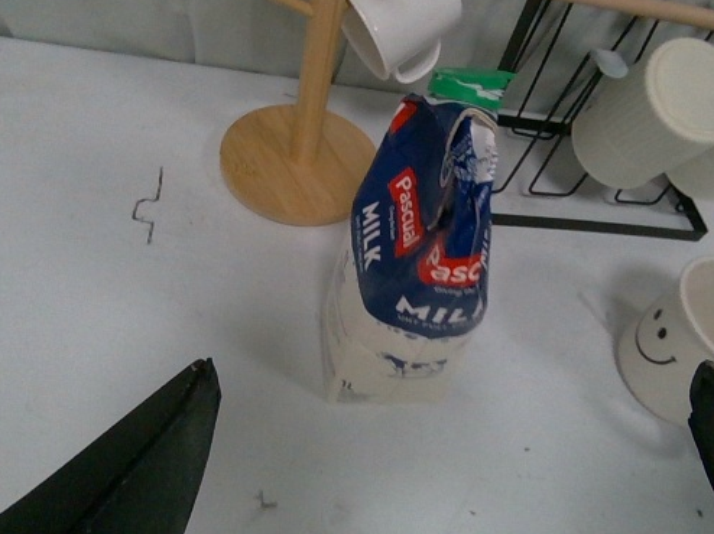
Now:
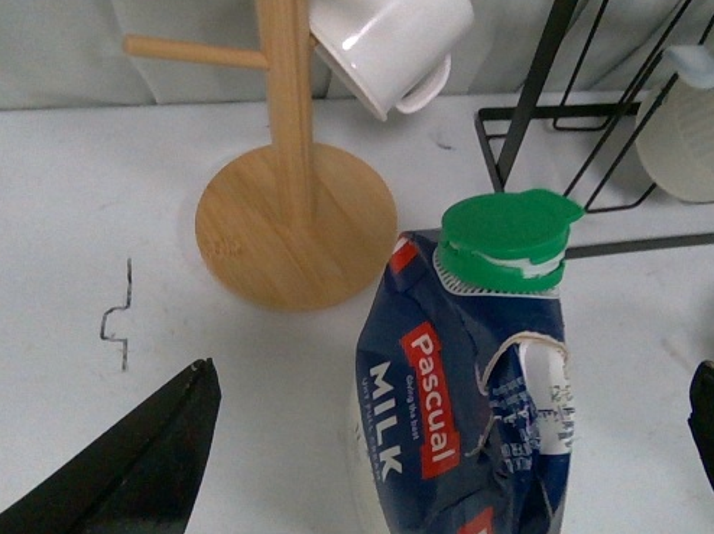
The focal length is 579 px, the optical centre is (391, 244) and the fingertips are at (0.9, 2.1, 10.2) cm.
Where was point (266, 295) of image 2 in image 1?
[271, 205]
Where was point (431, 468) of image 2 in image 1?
[401, 251]
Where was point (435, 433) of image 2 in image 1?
[406, 232]
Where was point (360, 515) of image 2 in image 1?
[332, 353]
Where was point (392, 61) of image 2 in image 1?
[401, 31]
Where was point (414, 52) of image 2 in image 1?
[417, 27]
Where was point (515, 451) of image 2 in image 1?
[462, 173]
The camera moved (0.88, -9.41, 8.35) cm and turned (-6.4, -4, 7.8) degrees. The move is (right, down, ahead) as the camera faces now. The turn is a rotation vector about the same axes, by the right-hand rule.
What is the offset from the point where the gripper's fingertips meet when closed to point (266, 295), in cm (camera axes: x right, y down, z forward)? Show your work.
In image 1: (271, 205)
Lens distortion: small
Without the rotation = (271, 205) rotated by (6.4, 4, -7.8) degrees = (303, 154)
Parallax in y = 154 - 295 = -141 px
Pixels from centre = 154 - 244 = -90 px
Depth = (focal length · move down - pixels from centre · move ahead) / parallax = (579 · (-9.41) - (-90) · 8.35) / (-141) = (-5448.39 - (-751.5)) / (-141) = -4696.89 / (-141) = 33.3 cm
Right of the camera = (x - centre x) · depth / focal length = (266 - 391) · 33.3 / 579 = -7.2 cm
Down from the camera = (y - centre y) · depth / focal length = (295 - 244) · 33.3 / 579 = 2.9 cm
Offset = (right, down, depth) - fingertips = (-7.2, 2.9, 33.3) - (0.9, 2.1, 10.2) = (-8.1, 0.8, 23.1) cm
Would the fingertips close on that exact spot? no
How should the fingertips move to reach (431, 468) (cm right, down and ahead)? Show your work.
In image 1: (401, 251)
Lens distortion: small
Without the rotation = (401, 251) rotated by (6.4, 4, -7.8) degrees = (438, 182)
Parallax in y = 182 - 468 = -286 px
Pixels from centre = 182 - 244 = -62 px
Depth = (focal length · move down - pixels from centre · move ahead) / parallax = (579 · (-9.41) - (-62) · 8.35) / (-286) = (-5448.39 - (-517.7)) / (-286) = -4930.69 / (-286) = 17.2 cm
Right of the camera = (x - centre x) · depth / focal length = (431 - 391) · 17.2 / 579 = 1.2 cm
Down from the camera = (y - centre y) · depth / focal length = (468 - 244) · 17.2 / 579 = 6.7 cm
Offset = (right, down, depth) - fingertips = (1.2, 6.7, 17.2) - (0.9, 2.1, 10.2) = (0.3, 4.6, 7.0) cm
Would the fingertips close on that exact spot? no
